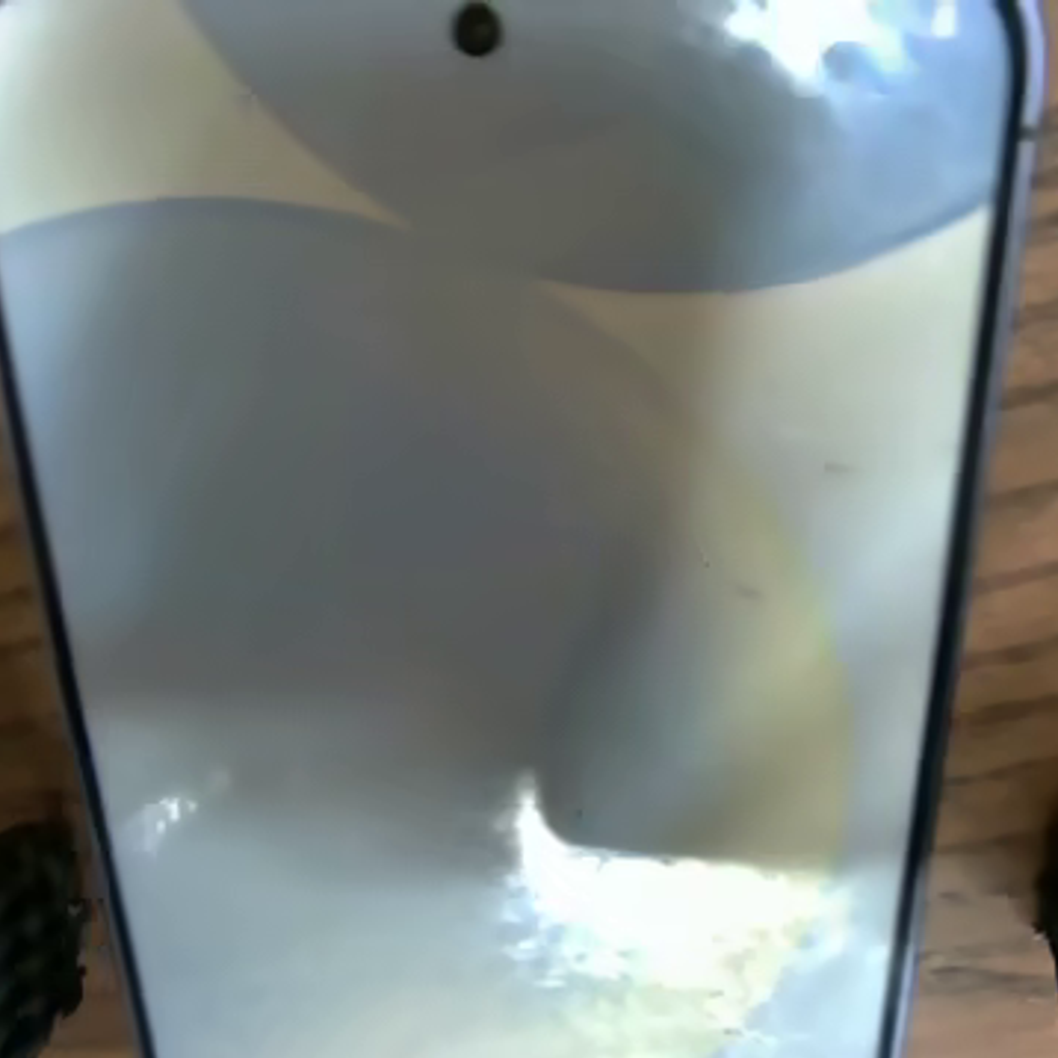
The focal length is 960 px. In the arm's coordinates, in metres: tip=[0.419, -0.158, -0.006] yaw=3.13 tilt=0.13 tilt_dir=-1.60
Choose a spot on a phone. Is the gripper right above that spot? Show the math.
Phone: at (565, 947)
Where the gripper would land: (528, 873)
Error right in the picture ≈ 0.003 m
Error up in the picture ≈ -0.003 m
Picture right, in the arm's axes = (cos(yaw), sin(yaw)) = (cos(3.13), sin(3.13)) = (-1.000, 0.012)
Picture up, in the arm's axes = (-sin(yaw), cos(yaw)) = (-0.012, -1.000)
Move = error right × picture right + error up × picture up = 0.003 × (-1.000, 0.012) + (-0.003) × (-0.012, -1.000) = (-0.003, 0.003) m
Goal = tip + move = (0.419, -0.158) + (-0.003, 0.003) = (0.416, -0.155) m
Length of the move = √((-0.003)² + 0.003²) = 0.004 m
Lined up (within 0.02 m)? 0.004 < 0.02, so yes
